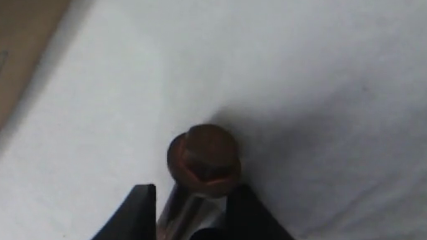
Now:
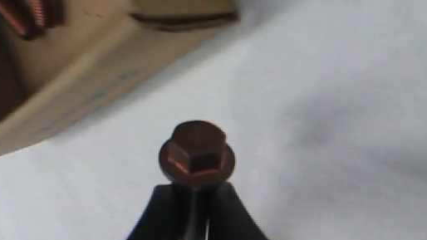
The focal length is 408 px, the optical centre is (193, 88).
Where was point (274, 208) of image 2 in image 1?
hidden
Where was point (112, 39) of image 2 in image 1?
out of view
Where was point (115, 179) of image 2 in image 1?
[53, 194]
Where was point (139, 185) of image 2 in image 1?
[77, 193]
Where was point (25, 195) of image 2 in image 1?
out of view
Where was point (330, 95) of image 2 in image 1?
[224, 19]
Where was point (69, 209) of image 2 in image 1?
[25, 239]
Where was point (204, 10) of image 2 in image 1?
out of view
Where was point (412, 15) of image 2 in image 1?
out of view
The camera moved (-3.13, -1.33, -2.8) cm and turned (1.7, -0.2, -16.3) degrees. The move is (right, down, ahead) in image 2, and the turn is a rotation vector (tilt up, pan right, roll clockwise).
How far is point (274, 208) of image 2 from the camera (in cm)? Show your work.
Match in image 1: hidden, so can't triangulate
Depth ≈ 15.1 cm
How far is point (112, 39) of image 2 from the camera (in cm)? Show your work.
Match in image 1: out of view, so can't triangulate
Depth ≈ 10.2 cm
